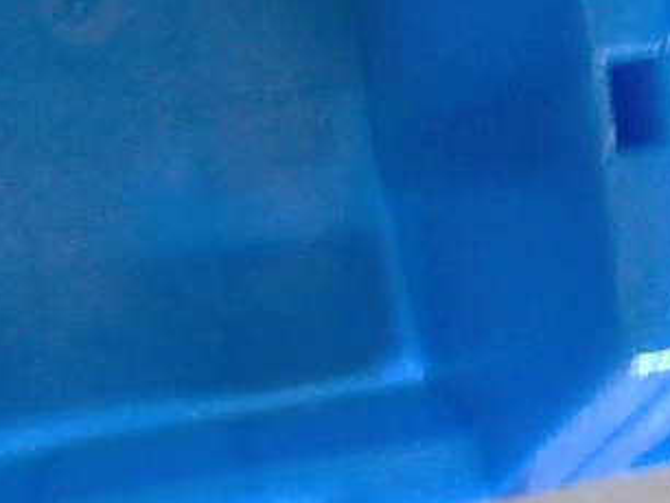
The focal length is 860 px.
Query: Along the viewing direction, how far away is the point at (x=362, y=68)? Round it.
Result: 21 cm
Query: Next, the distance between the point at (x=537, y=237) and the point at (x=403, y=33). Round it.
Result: 7 cm
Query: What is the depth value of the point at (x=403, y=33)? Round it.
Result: 18 cm
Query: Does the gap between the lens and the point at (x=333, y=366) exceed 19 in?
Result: no
